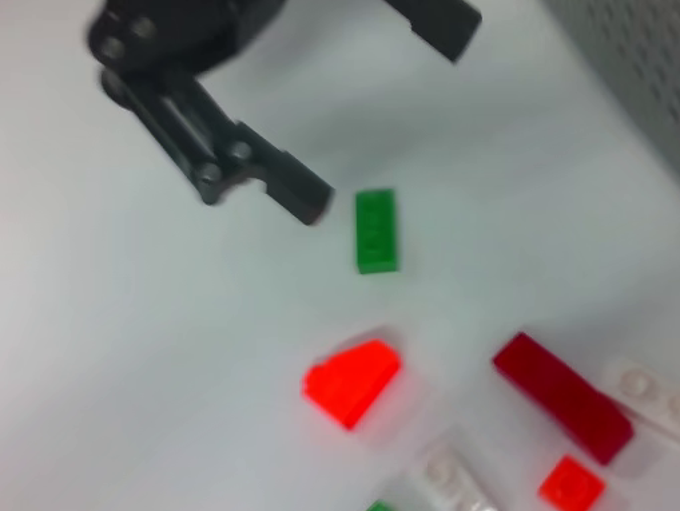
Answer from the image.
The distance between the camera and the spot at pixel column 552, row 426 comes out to 27.5 cm.
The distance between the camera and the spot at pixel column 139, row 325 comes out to 32.3 cm.
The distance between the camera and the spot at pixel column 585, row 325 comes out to 28.7 cm.
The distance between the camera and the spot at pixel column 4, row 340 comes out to 33.2 cm.
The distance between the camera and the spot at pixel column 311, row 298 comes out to 31.3 cm.
